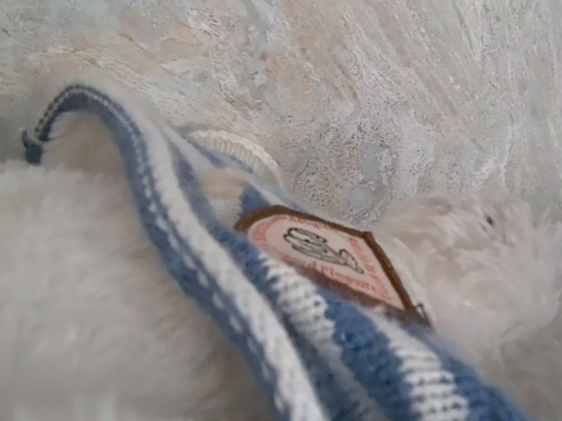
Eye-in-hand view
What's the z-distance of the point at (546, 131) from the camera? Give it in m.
0.385

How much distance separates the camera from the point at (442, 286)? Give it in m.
0.120

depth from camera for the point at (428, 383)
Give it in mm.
79

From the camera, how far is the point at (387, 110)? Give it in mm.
293

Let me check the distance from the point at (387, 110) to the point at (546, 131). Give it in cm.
16.7

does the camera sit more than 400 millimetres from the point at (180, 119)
no

